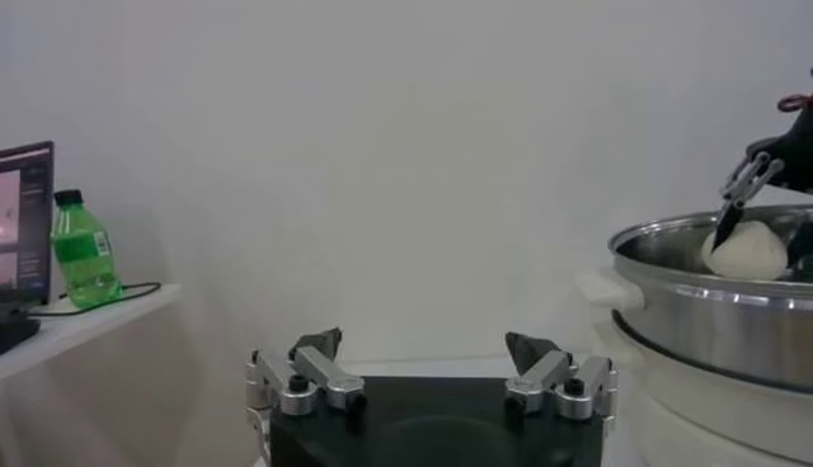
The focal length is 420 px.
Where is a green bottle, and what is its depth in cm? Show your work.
Pixel: (84, 250)
Edge pixels: (62, 190), (98, 305)
Span in pixels = sqrt((98 - 62)^2 + (305 - 190)^2) = 121 px
Real span ≈ 17.4 cm
Depth = focal length * real span / span in pixels = 420 * 17.4 / 121 = 60.4 cm
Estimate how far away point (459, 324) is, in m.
0.700
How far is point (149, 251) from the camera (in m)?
0.814
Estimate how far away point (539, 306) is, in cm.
66.4
